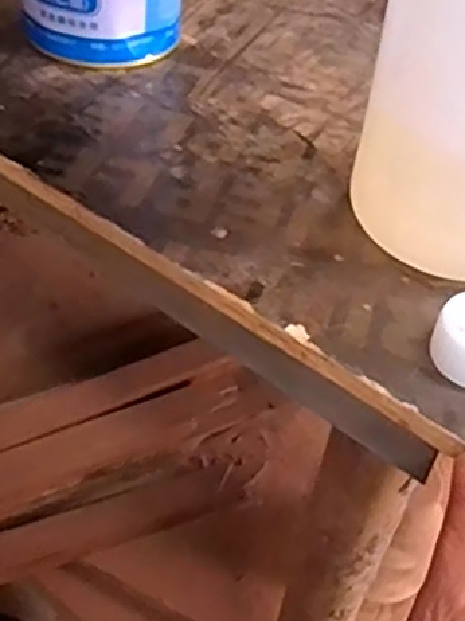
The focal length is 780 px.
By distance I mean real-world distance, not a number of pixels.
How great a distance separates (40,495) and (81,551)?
0.216ft

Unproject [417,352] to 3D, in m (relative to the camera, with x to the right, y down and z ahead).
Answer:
(0.069, 0.015, 0.283)

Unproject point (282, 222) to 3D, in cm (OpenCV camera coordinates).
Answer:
(2.2, -3.8, 33.0)

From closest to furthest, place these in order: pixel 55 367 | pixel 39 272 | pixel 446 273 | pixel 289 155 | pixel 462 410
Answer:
pixel 462 410 < pixel 446 273 < pixel 289 155 < pixel 55 367 < pixel 39 272

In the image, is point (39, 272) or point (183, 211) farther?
point (39, 272)

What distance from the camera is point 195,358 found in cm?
81.9

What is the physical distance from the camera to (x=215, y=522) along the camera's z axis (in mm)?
787

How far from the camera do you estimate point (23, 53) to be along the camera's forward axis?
41.4 centimetres

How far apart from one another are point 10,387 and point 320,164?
0.619m

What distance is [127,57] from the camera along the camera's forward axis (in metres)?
0.404

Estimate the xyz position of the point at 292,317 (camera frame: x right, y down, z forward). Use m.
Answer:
(0.023, 0.002, 0.294)

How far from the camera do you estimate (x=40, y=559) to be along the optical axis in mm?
751

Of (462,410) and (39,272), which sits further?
(39,272)

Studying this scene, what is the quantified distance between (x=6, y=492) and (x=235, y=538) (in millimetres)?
219

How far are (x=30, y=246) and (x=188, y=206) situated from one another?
0.777m

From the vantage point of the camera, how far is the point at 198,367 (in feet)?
2.667

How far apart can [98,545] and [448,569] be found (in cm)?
56.3

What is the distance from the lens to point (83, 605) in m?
0.742

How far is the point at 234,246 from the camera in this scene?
319 millimetres

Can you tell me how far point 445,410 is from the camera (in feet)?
0.872

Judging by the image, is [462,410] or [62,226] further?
[62,226]

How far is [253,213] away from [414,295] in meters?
0.078

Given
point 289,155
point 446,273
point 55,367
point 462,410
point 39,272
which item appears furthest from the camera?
point 39,272
